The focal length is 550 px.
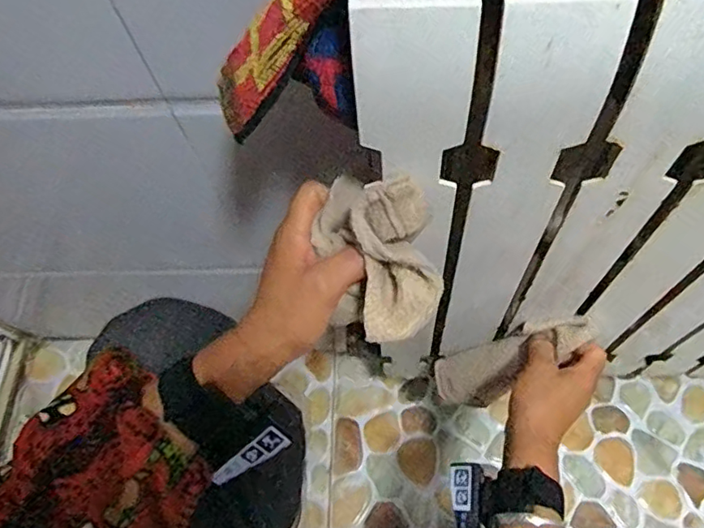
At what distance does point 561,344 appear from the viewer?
1.746 ft

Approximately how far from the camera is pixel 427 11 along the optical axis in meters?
0.24

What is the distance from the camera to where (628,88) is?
0.27 metres

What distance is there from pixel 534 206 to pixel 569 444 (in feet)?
1.95

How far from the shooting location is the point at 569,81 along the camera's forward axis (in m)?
0.26

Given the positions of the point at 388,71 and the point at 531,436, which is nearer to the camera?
the point at 388,71

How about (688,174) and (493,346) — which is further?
(493,346)

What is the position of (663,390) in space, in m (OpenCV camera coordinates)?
(0.484, 0.197, 0.836)

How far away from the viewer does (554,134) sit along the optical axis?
0.30 meters

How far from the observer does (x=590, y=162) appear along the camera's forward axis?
12.69 inches

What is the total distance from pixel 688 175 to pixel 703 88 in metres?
0.08

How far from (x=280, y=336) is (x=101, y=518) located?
0.500 ft

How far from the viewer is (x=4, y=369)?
933mm

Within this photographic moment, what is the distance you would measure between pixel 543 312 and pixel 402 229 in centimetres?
25.4

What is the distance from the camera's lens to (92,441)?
0.36 m

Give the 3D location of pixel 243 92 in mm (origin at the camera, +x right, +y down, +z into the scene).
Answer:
(-58, -92, 297)

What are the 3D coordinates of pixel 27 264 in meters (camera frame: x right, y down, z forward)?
(-0.508, 0.001, 0.891)

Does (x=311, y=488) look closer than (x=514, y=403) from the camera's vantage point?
No

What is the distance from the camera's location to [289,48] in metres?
0.27

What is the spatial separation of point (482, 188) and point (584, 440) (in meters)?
0.63

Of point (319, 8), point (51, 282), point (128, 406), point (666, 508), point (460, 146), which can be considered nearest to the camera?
point (319, 8)

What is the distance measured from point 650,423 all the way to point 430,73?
77.1cm

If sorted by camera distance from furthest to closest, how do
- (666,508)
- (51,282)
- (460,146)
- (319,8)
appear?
(51,282)
(666,508)
(460,146)
(319,8)
